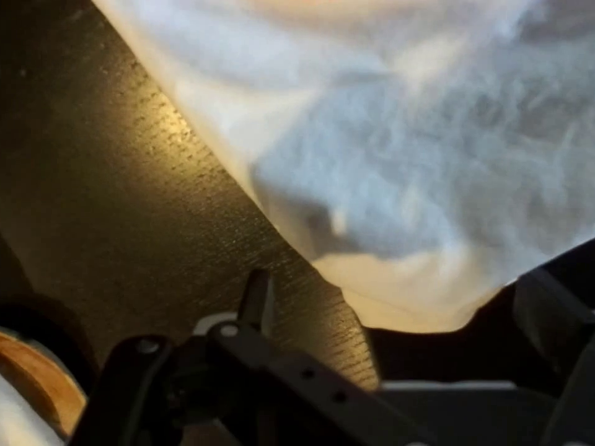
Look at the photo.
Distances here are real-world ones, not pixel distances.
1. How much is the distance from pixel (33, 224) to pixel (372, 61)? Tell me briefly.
I'd say 16.5cm.
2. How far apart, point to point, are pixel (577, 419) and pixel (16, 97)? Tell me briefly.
Estimated: 20.4cm.
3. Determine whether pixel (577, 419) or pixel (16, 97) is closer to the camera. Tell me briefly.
It's pixel (577, 419).
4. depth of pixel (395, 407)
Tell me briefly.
About 8.9cm from the camera.
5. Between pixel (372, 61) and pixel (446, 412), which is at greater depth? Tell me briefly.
The more distant is pixel (372, 61).
